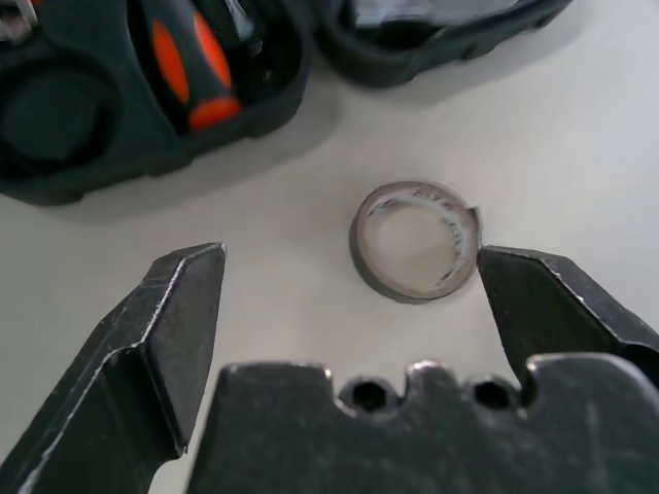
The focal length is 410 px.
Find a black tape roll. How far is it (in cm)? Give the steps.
Pixel: (460, 218)
Edge pixels: (403, 303), (424, 182)
Size in pixels = sqrt((424 - 403)^2 + (303 - 182)^2) = 123 px
Physical size ≈ 5.0 cm
Distance from the camera = focal length * physical size / size in pixels = 410 * 5.0 / 123 = 16.7 cm
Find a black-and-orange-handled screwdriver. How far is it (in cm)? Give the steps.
Pixel: (191, 57)
Edge pixels: (159, 69), (221, 45)
Size in pixels = sqrt((221 - 159)^2 + (69 - 45)^2) = 66 px
Physical size ≈ 2.6 cm
Distance from the camera = focal length * physical size / size in pixels = 410 * 2.6 / 66 = 16.2 cm
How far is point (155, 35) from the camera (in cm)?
16.3
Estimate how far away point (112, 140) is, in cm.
15.5
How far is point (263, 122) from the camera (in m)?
0.166
